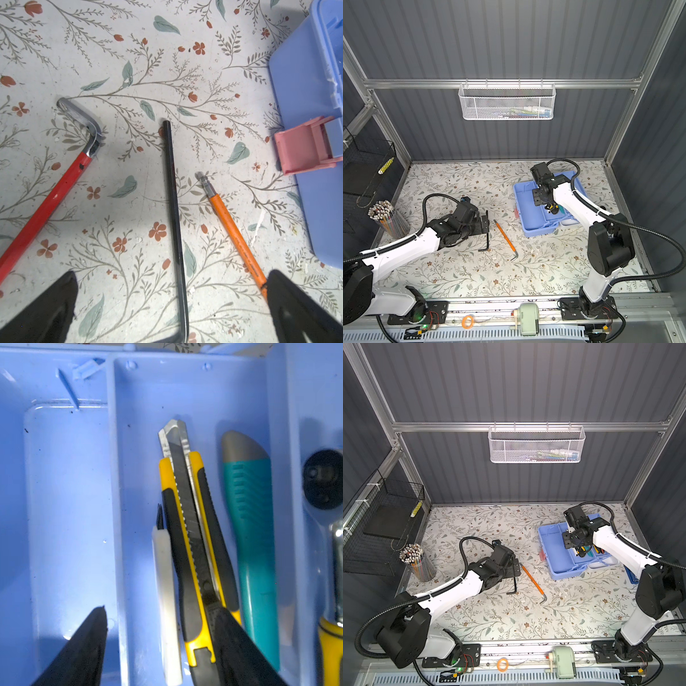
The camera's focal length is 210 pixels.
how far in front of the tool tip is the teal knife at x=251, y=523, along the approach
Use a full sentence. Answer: Only counting the approach direction, the teal knife at x=251, y=523 is forward of the fingertip plane by 5.5 centimeters.
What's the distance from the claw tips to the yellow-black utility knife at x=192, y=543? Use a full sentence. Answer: Measured at the fingertips, my distance to the yellow-black utility knife at x=192, y=543 is 5.0 centimeters.
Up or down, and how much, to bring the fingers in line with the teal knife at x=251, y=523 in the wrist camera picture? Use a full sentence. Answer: For the arm to point straight at the teal knife at x=251, y=523, its up/down shift in the gripper's own frame is 1.1 centimeters up.
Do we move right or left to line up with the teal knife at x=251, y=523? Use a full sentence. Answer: For alignment with the teal knife at x=251, y=523, the direction of travel is right.
